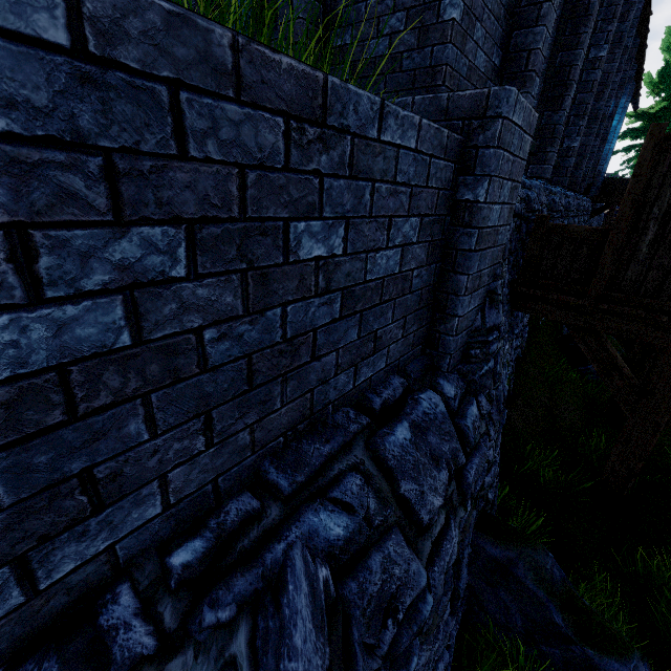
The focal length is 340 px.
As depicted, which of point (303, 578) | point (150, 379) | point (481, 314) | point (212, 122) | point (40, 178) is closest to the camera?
point (40, 178)

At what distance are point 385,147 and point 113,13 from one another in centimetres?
130

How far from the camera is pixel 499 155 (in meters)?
2.49

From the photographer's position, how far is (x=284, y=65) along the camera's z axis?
3.95 ft

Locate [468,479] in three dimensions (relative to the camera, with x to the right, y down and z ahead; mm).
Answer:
(1137, 1235, 2875)

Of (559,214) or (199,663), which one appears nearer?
(199,663)

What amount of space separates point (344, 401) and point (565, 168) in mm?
10627

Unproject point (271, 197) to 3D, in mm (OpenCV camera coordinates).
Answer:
(-255, -545, 1327)

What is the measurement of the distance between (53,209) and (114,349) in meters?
0.41

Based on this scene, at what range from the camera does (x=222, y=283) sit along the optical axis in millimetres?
1272

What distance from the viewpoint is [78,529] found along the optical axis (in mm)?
1120

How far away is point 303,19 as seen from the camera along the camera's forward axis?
13.4 ft

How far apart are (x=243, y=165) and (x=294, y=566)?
1640 millimetres

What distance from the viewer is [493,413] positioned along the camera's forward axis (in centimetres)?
366

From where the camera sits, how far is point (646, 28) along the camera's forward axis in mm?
11930

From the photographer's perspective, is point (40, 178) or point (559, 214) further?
point (559, 214)

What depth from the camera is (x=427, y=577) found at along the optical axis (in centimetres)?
227

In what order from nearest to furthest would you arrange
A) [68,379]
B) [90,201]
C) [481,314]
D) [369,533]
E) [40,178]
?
[40,178] → [90,201] → [68,379] → [369,533] → [481,314]

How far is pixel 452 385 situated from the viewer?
10.1 ft

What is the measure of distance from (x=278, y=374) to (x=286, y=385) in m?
0.10

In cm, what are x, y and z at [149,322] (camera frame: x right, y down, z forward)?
(-61, -4, 110)

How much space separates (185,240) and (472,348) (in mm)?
3005
